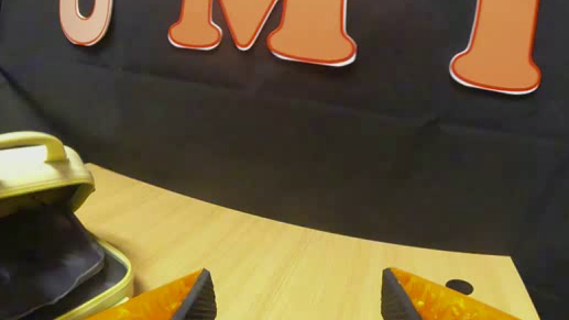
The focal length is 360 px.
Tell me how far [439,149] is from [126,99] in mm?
636

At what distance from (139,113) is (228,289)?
45.9 centimetres

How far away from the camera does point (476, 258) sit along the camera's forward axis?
1.990ft

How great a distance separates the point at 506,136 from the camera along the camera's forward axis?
491 mm

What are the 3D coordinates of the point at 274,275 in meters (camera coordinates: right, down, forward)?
(-0.016, 0.211, 0.559)

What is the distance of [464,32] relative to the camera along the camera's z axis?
447 millimetres

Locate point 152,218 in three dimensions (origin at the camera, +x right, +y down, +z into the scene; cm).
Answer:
(-26.5, 13.5, 69.1)

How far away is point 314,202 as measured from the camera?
0.67m

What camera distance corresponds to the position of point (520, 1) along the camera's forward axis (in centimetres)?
39.6

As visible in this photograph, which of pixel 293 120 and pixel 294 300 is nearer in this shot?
pixel 294 300

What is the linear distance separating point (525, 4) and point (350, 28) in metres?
0.27

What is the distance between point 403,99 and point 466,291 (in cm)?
37.6

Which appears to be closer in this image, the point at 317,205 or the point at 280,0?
the point at 280,0

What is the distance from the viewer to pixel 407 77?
0.51 m

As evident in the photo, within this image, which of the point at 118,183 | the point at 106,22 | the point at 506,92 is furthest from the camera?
the point at 118,183

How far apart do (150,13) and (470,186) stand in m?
0.69

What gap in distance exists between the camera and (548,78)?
0.43 m

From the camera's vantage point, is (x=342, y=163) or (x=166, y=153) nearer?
(x=342, y=163)

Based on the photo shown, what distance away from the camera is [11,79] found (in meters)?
0.79

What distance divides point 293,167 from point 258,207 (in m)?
0.14

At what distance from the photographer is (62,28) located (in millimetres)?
719

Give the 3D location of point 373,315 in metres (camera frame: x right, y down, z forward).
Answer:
(0.129, 0.258, 0.475)

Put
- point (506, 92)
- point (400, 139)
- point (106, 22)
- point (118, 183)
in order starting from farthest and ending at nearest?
point (118, 183) → point (106, 22) → point (400, 139) → point (506, 92)
